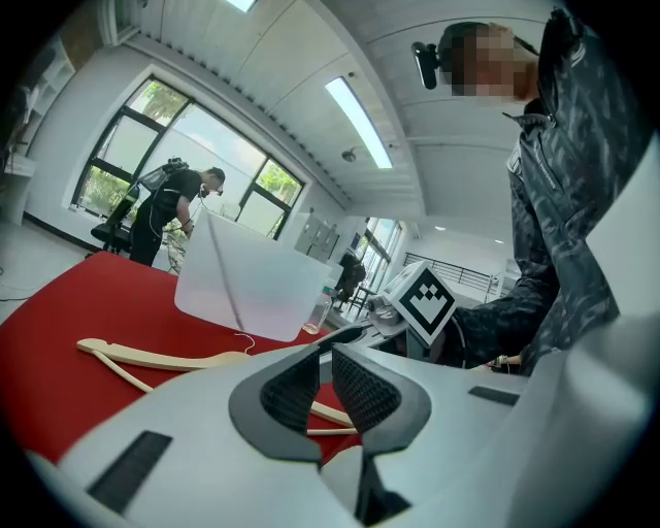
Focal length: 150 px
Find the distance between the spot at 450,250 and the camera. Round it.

Around 466 cm.

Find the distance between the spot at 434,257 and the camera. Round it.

Around 489 cm.

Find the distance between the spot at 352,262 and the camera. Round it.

Around 378 cm.

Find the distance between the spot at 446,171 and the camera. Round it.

Around 164 cm.

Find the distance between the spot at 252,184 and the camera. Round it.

Around 243 cm.

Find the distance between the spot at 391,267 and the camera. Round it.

Around 501 cm.

